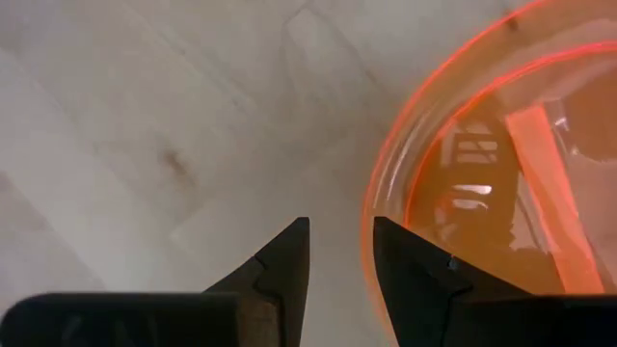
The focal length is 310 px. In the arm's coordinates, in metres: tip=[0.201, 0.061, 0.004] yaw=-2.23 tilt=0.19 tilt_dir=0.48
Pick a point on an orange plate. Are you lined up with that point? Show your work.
Orange plate: pixel (482, 183)
Where the gripper would land: (343, 212)
Gap right in the picture ≈ 0.048 m
Gap up in the picture ≈ 0.016 m
Picture right, in the arm's axes = (cos(yaw), sin(yaw)) = (cos(-2.23), sin(-2.23)) = (-0.612, -0.790)
Picture up, in the arm's axes = (-sin(yaw), cos(yaw)) = (0.790, -0.612)
Move = gap right * picture right + gap up * picture up = 0.048 * (-0.612, -0.790) + 0.016 * (0.790, -0.612) = (-0.017, -0.048) m
New position = tip + move = (0.201, 0.061) + (-0.017, -0.048) = (0.184, 0.013) m
Length of the move = sqrt((-0.017)^2 + (-0.048)^2) = 0.051 m
Lined up (within 0.02 m)? 0.051 >= 0.02, so no
